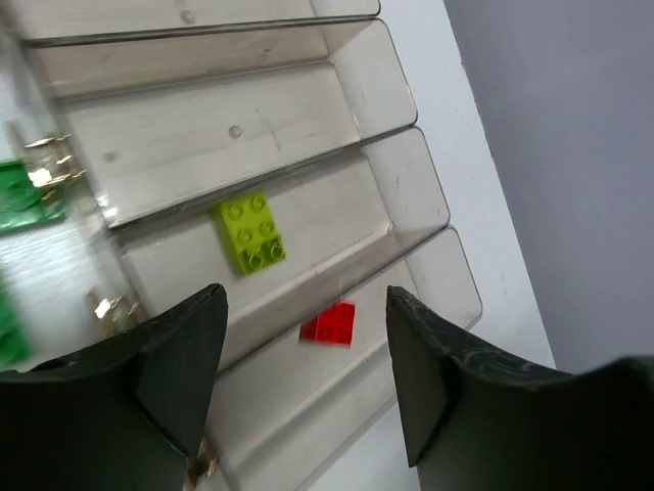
Find the distance between the spot at pixel 548,447 and the camera.
[a] 232 millimetres [b] 49 millimetres [c] 106 millimetres
Answer:
b
Find the distance between the yellow-green lego at pixel 250,233 and the camera.
[a] 244 millimetres [b] 32 millimetres [c] 124 millimetres [d] 63 millimetres
Answer:
a
Find the distance between the red lego at pixel 329,323 and the camera.
[a] 271 millimetres [b] 123 millimetres [c] 183 millimetres [d] 402 millimetres
Answer:
a
Find the distance between the spot at pixel 250,438 and the camera.
[a] 146 millimetres [b] 252 millimetres
Answer:
b
Find the distance between the spot at pixel 627,259 and the camera.
[a] 955 millimetres [b] 444 millimetres
Answer:
b
